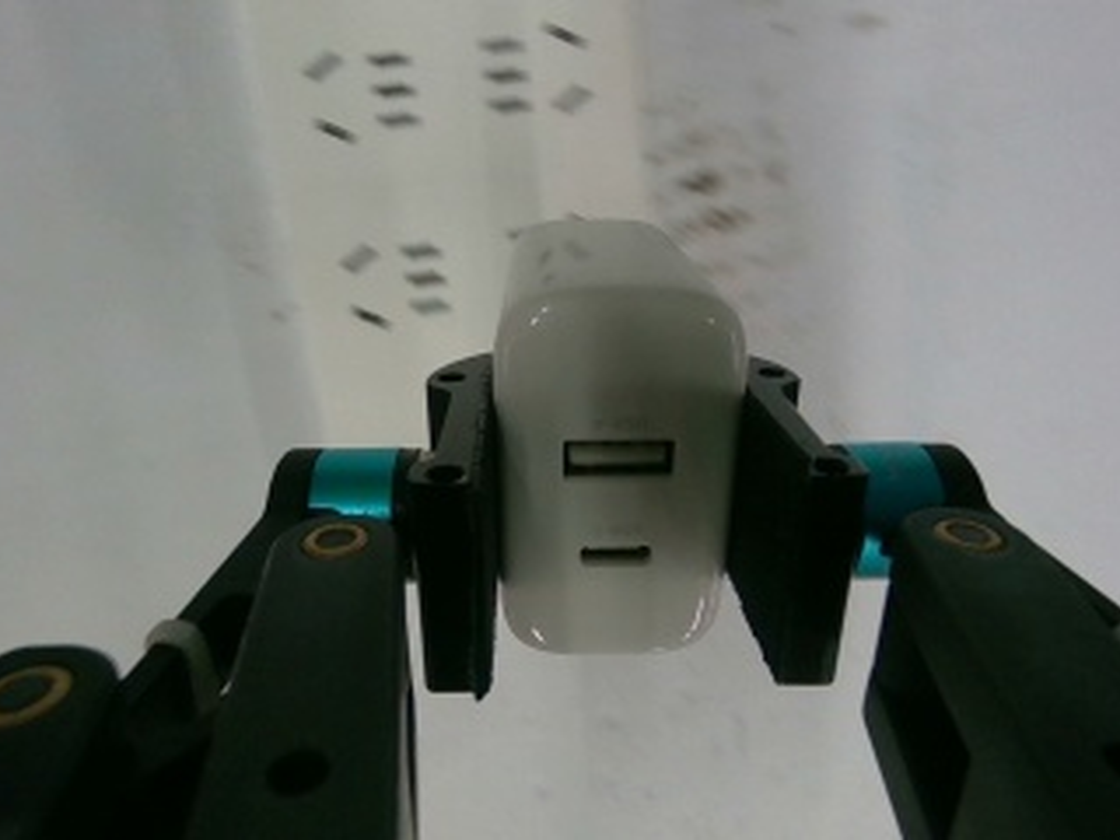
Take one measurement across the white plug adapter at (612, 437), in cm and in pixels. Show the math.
Real span ≈ 3.0 cm
Edges: (502, 437), (736, 437)
Apparent span = 736 − 502 = 234 px
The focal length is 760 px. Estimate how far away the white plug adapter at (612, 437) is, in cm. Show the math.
Depth = focal length × real span ÷ apparent span = 760 × 3.0 ÷ 234 = 9.7 cm
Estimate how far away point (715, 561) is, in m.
0.10
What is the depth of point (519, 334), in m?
0.09
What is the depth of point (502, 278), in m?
0.18
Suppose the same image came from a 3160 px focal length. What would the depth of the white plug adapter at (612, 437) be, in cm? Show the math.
Depth = focal length × real span ÷ apparent span = 3160 × 3.0 ÷ 234 = 40.5 cm
